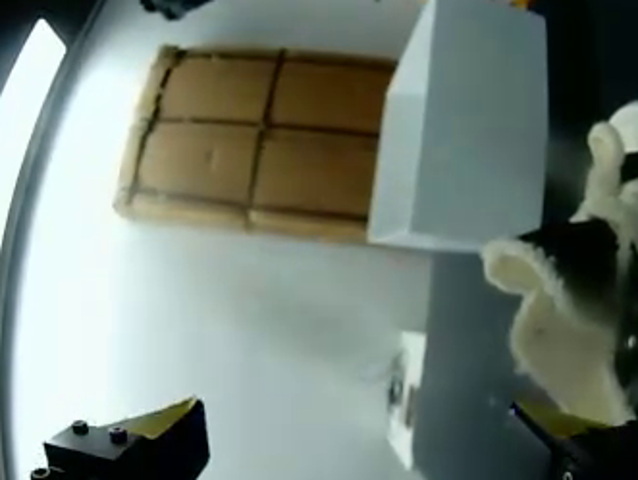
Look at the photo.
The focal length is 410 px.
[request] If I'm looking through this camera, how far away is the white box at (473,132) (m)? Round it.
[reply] 0.4m
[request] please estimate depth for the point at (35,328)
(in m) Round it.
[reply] 1.6m
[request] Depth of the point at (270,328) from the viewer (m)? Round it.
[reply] 1.6m
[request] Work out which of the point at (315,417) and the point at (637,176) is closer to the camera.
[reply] the point at (637,176)
